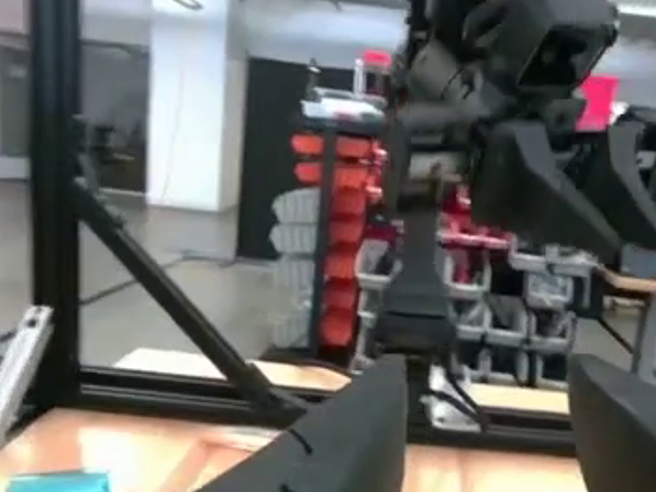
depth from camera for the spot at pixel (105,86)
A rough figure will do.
530 cm.
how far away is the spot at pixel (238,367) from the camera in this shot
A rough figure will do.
64 cm.
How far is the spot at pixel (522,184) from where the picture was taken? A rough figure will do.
29 cm.
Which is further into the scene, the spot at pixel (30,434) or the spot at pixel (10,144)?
The spot at pixel (10,144).
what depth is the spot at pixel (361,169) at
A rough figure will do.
255 cm.
